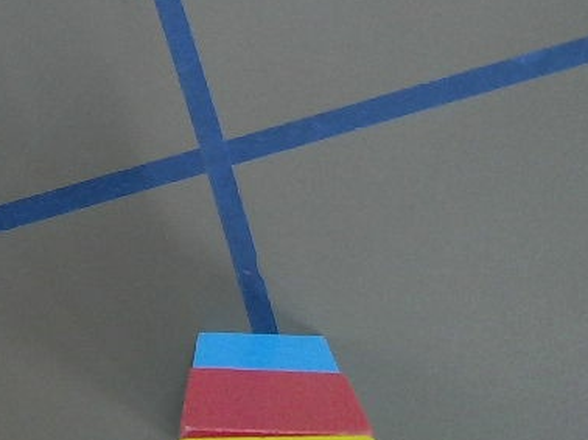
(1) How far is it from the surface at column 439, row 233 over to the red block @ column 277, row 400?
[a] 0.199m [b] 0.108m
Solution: [b]
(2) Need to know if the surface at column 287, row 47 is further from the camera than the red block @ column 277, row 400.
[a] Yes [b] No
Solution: [a]
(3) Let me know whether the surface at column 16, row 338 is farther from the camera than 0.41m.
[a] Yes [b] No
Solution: [b]
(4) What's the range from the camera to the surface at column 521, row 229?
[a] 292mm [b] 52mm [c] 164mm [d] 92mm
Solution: [a]
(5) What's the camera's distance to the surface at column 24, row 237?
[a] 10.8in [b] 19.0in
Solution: [a]
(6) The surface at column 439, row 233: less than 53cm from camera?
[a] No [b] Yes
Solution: [b]
